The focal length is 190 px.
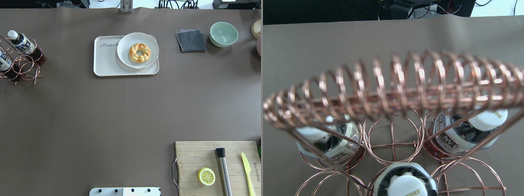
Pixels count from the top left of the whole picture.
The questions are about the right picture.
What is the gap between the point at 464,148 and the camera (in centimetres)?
21.1

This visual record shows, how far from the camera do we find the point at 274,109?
11.1cm

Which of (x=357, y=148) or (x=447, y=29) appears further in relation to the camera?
(x=447, y=29)

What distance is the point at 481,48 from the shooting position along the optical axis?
465 millimetres

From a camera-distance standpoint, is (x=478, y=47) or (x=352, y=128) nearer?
(x=352, y=128)

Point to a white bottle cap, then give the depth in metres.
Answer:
[406, 185], 0.151 metres

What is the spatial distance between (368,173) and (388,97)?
11.10 inches

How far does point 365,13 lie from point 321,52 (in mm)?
195

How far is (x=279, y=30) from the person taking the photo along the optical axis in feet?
1.573

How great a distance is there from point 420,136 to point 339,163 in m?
0.163

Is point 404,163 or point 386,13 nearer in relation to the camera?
point 404,163

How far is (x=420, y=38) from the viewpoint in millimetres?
475

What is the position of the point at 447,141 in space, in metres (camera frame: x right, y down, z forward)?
(0.065, 0.052, 0.229)

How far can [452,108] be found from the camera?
0.108 metres

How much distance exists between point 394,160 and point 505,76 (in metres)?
0.281

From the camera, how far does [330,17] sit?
0.544 metres

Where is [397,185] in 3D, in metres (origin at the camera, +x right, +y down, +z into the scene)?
(0.003, 0.070, 0.152)

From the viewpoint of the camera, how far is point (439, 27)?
1.606ft
